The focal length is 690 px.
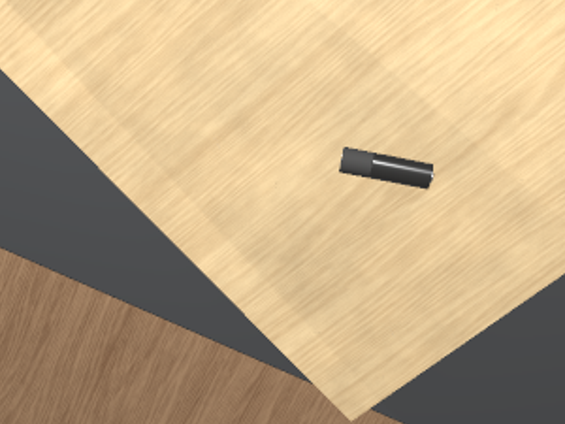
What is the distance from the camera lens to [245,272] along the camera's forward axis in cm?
41.3

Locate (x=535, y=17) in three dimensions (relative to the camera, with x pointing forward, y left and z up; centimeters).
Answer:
(33.9, -13.1, 10.1)

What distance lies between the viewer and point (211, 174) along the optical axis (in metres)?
0.39

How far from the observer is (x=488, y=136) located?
36.4 centimetres

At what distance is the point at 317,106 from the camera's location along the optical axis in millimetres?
372

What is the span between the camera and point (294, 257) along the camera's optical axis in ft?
1.33

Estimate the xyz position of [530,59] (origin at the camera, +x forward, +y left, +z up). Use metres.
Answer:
(0.346, -0.131, 0.081)

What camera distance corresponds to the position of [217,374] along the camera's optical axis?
1.56 m

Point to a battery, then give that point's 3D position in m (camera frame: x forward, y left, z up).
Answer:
[387,168], at (0.364, -0.056, 0.023)

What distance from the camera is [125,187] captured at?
40.4cm

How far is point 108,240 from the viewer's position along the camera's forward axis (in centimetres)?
41.9
